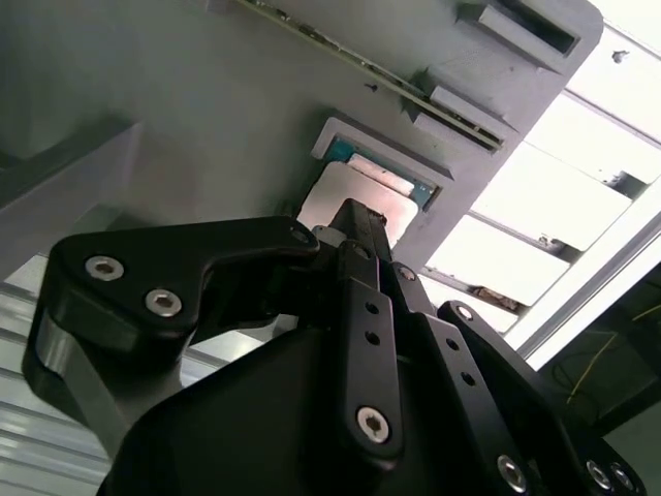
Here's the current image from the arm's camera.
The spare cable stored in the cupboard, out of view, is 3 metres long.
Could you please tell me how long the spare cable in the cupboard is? The spare cable is 3 metres long.
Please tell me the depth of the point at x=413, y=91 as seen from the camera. 144 mm.
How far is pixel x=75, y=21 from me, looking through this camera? 151 mm.
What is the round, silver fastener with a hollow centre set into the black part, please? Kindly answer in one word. Screw
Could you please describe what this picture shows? A black robotic hand with jointed fingers reaches toward a small pale square piece at a grey fixture with slots, with bright white panels to the right.
